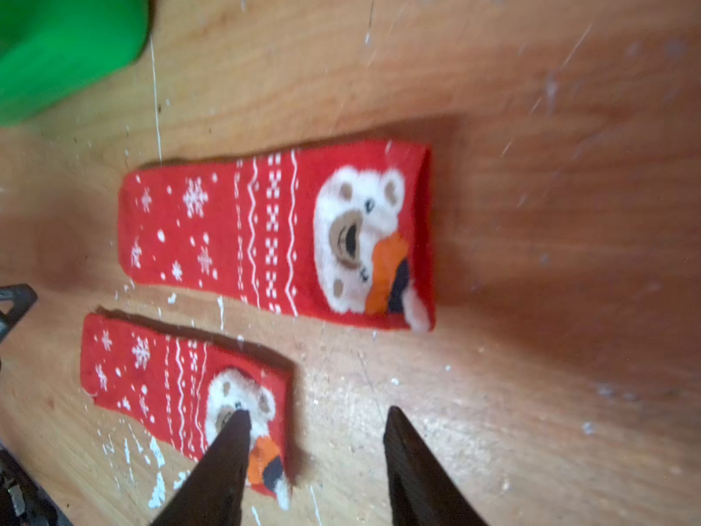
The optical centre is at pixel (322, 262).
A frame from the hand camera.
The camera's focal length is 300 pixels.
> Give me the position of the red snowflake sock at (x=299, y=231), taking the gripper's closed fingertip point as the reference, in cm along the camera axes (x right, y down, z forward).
(-1.1, -6.4, 6.2)
